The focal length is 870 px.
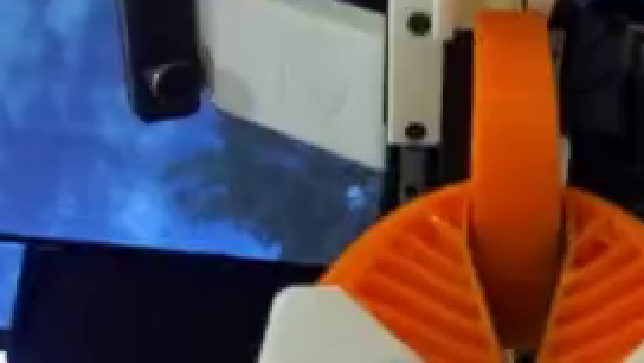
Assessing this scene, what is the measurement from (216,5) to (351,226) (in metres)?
2.056

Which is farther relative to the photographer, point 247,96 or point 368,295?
point 247,96

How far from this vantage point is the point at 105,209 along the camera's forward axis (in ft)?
8.255

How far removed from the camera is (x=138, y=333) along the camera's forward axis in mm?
1640

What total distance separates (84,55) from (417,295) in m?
2.579

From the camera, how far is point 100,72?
2.605 meters

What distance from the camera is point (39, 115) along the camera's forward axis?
260.5cm

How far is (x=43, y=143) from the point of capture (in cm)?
258.7

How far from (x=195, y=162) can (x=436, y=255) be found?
236.3cm

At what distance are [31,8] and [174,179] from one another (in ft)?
2.190

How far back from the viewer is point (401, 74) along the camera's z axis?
0.304 metres

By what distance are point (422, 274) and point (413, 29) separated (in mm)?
149

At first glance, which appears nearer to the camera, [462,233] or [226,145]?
[462,233]

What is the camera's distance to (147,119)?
381mm

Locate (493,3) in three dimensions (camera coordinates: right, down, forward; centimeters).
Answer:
(5.3, -5.6, 26.5)

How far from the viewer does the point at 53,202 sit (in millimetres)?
2546

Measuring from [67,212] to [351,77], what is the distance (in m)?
2.310

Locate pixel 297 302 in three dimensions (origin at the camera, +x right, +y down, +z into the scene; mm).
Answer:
(-4, 22, 162)

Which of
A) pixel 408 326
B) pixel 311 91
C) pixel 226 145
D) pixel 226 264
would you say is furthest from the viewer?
pixel 226 145

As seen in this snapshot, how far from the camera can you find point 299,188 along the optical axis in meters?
2.448

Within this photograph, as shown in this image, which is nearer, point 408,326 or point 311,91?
point 408,326

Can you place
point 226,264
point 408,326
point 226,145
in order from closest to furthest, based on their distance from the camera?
point 408,326 → point 226,264 → point 226,145

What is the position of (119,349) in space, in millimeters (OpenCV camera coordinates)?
(-343, 294, 1631)
